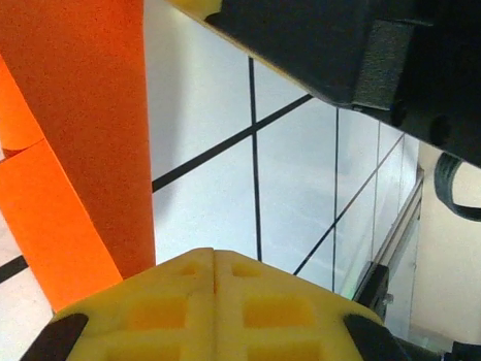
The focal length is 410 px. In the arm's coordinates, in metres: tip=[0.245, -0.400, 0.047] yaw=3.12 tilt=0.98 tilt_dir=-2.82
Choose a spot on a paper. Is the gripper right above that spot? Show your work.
Paper: at (72, 47)
Spot straight below the gripper: (122, 237)
Error right in the image ≈ -0.009 m
Error up in the image ≈ 0.050 m
Image right, in the arm's axes = (cos(yaw), sin(yaw)) = (cos(3.12), sin(3.12)) = (-1.000, 0.022)
Image up, in the arm's axes = (-sin(yaw), cos(yaw)) = (-0.022, -1.000)
Move = error right · image right + error up · image up = -0.009 · (-1.000, 0.022) + 0.050 · (-0.022, -1.000) = (0.008, -0.050) m
Goal = tip + move = (0.245, -0.400) + (0.008, -0.050) = (0.253, -0.450) m
Length of the move = √(0.008² + (-0.050)²) = 0.051 m
Lined up (within 0.02 m)? 0.051 ≥ 0.02, so no
